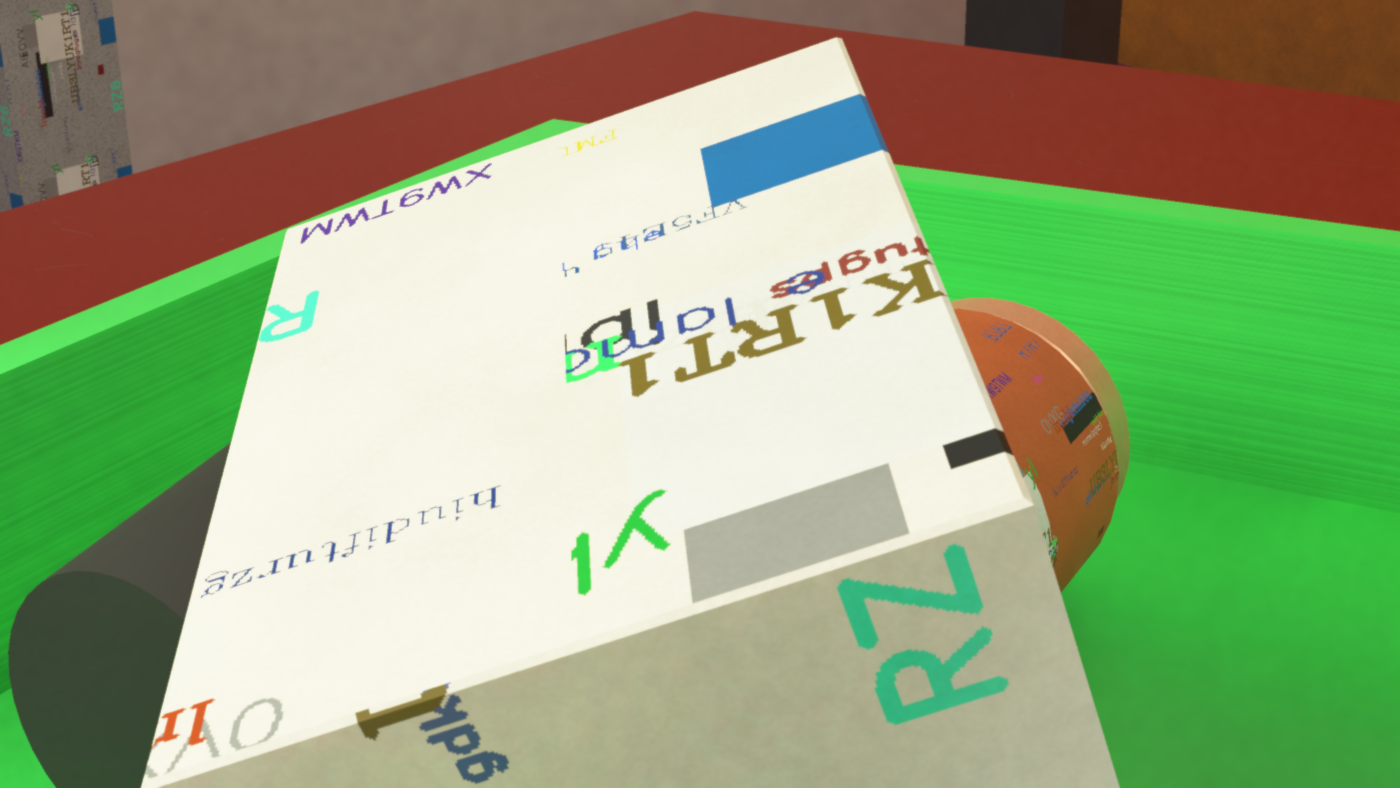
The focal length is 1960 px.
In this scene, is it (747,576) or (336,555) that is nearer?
(747,576)

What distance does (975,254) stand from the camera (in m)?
0.550

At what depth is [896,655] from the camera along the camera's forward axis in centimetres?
21.1

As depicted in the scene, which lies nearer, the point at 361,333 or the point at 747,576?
the point at 747,576

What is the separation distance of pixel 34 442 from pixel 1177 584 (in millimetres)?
270

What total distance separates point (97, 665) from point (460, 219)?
105 mm

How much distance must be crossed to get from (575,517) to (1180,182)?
24.98 inches

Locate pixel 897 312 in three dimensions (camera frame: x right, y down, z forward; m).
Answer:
(0.025, -0.010, 0.243)

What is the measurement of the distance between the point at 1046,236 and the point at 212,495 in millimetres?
266

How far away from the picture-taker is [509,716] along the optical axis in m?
0.211

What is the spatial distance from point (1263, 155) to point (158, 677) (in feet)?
2.089

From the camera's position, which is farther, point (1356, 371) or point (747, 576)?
point (1356, 371)

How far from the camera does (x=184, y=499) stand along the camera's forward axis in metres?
0.357

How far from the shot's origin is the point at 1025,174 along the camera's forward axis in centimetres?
83.0

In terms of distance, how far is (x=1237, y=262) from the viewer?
0.515 meters

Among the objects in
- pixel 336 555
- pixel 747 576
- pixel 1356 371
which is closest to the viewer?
pixel 747 576

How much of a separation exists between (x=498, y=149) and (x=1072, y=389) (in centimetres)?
22.1

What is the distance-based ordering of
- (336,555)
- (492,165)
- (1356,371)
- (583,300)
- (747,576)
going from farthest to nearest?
(1356,371) > (492,165) > (583,300) > (336,555) > (747,576)

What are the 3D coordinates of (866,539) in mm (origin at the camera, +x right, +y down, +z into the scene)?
(17, 15, 206)

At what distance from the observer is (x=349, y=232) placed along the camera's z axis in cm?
32.6

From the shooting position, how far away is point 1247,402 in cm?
52.6

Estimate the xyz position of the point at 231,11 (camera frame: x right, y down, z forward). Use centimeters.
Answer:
(-83.0, -67.7, 347.3)

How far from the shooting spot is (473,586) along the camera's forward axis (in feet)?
0.732
